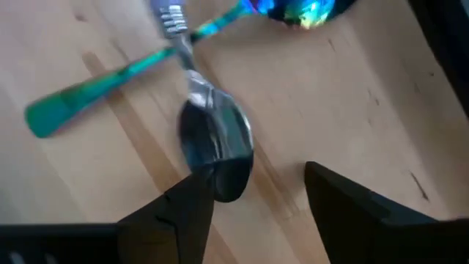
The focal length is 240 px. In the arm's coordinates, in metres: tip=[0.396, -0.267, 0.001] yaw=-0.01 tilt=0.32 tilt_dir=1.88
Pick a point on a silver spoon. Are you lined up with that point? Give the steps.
Silver spoon: at (212, 139)
Where the gripper would land: (261, 170)
Gap right in the image ≈ -0.021 m
Gap up in the image ≈ 0.015 m
Image right, in the arm's axes = (cos(yaw), sin(yaw)) = (cos(-0.01), sin(-0.01)) = (1.000, -0.010)
Image up, in the arm's axes = (-sin(yaw), cos(yaw)) = (0.010, 1.000)
Move = gap right × image right + gap up × image up = -0.021 × (1.000, -0.010) + 0.015 × (0.010, 1.000) = (-0.021, 0.015) m
Target = tip + move = (0.396, -0.267) + (-0.021, 0.015) = (0.375, -0.252) m
Length of the move = √((-0.021)² + 0.015²) = 0.026 m
Lined up (within 0.02 m)? 0.026 ≥ 0.02, so no
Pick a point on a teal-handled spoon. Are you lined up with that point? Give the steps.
Teal-handled spoon: at (110, 81)
Where the gripper would land: (261, 170)
Gap right in the image ≈ -0.069 m
Gap up in the image ≈ 0.041 m
Image right, in the arm's axes = (cos(yaw), sin(yaw)) = (cos(-0.01), sin(-0.01)) = (1.000, -0.010)
Image up, in the arm's axes = (-sin(yaw), cos(yaw)) = (0.010, 1.000)
Move = gap right × image right + gap up × image up = -0.069 × (1.000, -0.010) + 0.041 × (0.010, 1.000) = (-0.069, 0.042) m
Target = tip + move = (0.396, -0.267) + (-0.069, 0.042) = (0.327, -0.225) m
Length of the move = √((-0.069)² + 0.042²) = 0.081 m
Lined up (within 0.02 m)? 0.081 ≥ 0.02, so no
